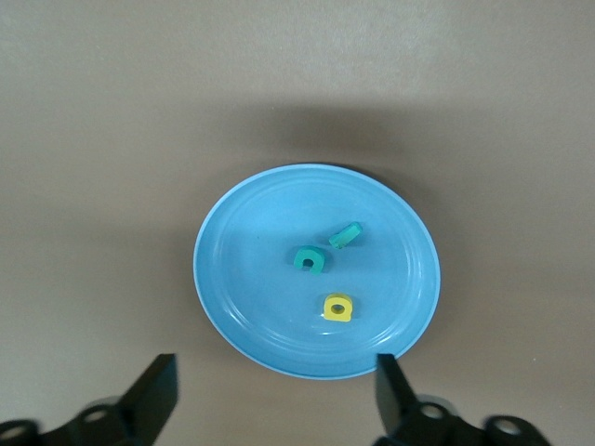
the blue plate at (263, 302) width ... 0.19 m
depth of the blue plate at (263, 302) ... 0.32 m
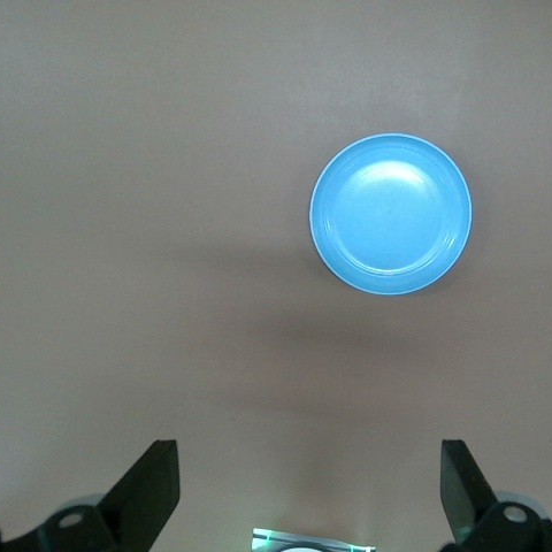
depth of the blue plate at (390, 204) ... 0.56 m
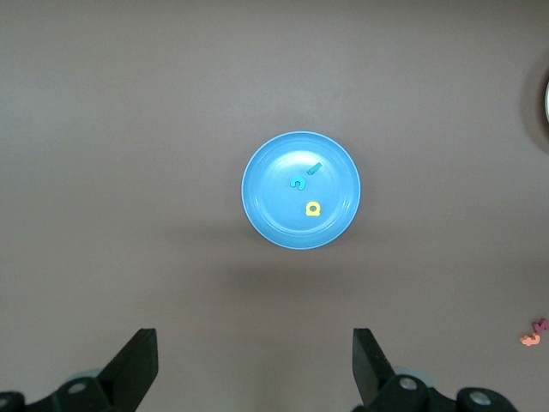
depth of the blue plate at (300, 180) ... 0.57 m
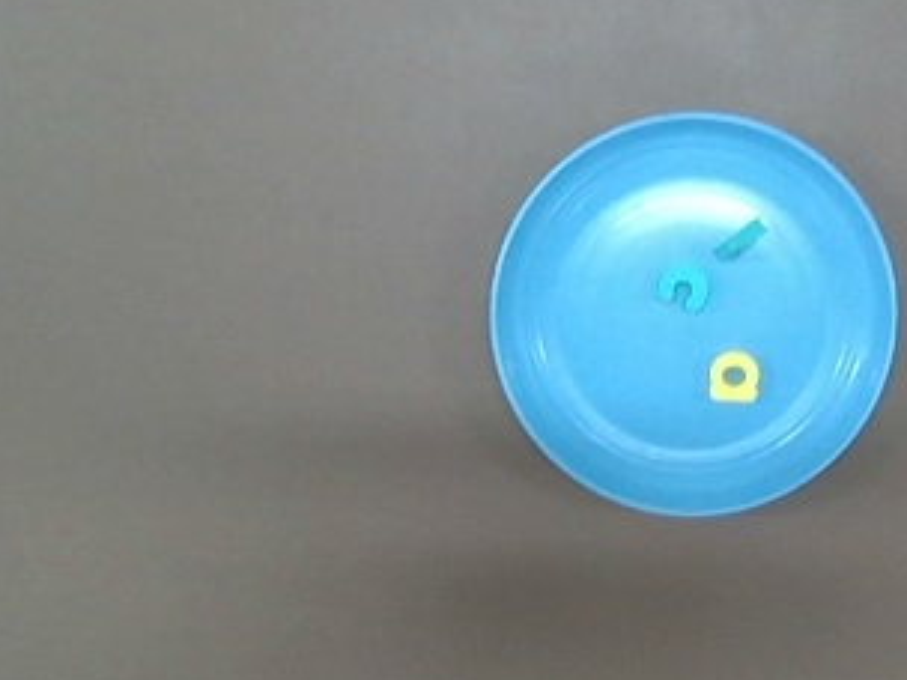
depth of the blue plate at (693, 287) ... 0.58 m
